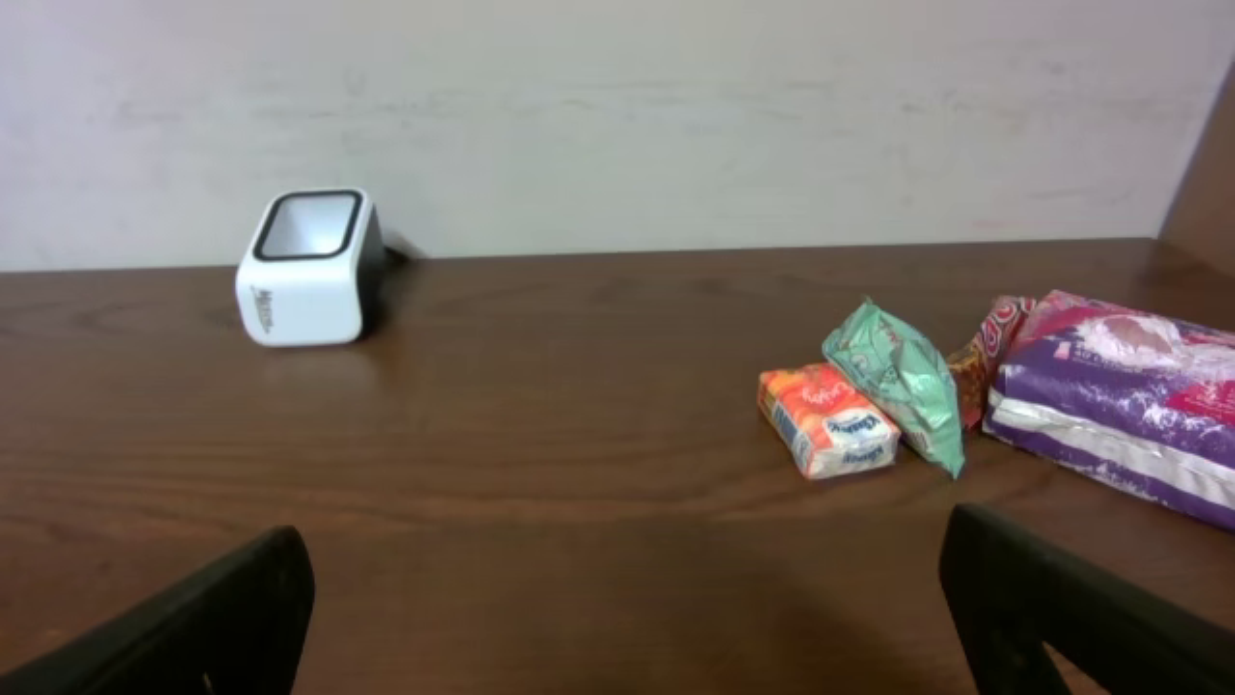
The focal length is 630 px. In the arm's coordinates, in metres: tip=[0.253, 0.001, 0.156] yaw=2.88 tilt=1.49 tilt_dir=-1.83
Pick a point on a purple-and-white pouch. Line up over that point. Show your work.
Purple-and-white pouch: at (1120, 400)
Spot straight below the gripper: below the image
Offset right in the image ≈ 0.254 m
Offset up in the image ≈ 0.199 m
Image right, in the arm's axes = (cos(yaw), sin(yaw)) = (cos(2.88), sin(2.88)) = (-0.966, 0.259)
Image up, in the arm's axes = (-sin(yaw), cos(yaw)) = (-0.259, -0.966)
Move = offset right × image right + offset up × image up = 0.254 × (-0.966, 0.259) + 0.199 × (-0.259, -0.966) = (-0.297, -0.126) m
New position = tip + move = (0.253, 0.001) + (-0.297, -0.126) = (-0.044, -0.125) m
Distance to move = √((-0.297)² + (-0.126)²) = 0.323 m
Already lined up (within 0.02 m)? 0.323 ≥ 0.02, so no
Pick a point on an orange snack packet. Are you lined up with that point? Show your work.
Orange snack packet: at (824, 419)
Spot straight below the gripper: below the image
Offset right in the image ≈ 0.113 m
Offset up in the image ≈ 0.220 m
Image right, in the arm's axes = (cos(yaw), sin(yaw)) = (cos(2.88), sin(2.88)) = (-0.966, 0.259)
Image up, in the arm's axes = (-sin(yaw), cos(yaw)) = (-0.259, -0.966)
Move = offset right × image right + offset up × image up = 0.113 × (-0.966, 0.259) + 0.220 × (-0.259, -0.966) = (-0.166, -0.183) m
New position = tip + move = (0.253, 0.001) + (-0.166, -0.183) = (0.087, -0.182) m
Distance to move = √((-0.166)² + (-0.183)²) = 0.247 m
Lined up (within 0.02 m)? 0.247 ≥ 0.02, so no
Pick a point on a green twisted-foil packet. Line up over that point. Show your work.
Green twisted-foil packet: at (898, 381)
Spot straight below the gripper: below the image
Offset right in the image ≈ 0.154 m
Offset up in the image ≈ 0.229 m
Image right, in the arm's axes = (cos(yaw), sin(yaw)) = (cos(2.88), sin(2.88)) = (-0.966, 0.259)
Image up, in the arm's axes = (-sin(yaw), cos(yaw)) = (-0.259, -0.966)
Move = offset right × image right + offset up × image up = 0.154 × (-0.966, 0.259) + 0.229 × (-0.259, -0.966) = (-0.208, -0.181) m
New position = tip + move = (0.253, 0.001) + (-0.208, -0.181) = (0.045, -0.180) m
Distance to move = √((-0.208)² + (-0.181)²) = 0.276 m
Already lined up (within 0.02 m)? 0.276 ≥ 0.02, so no
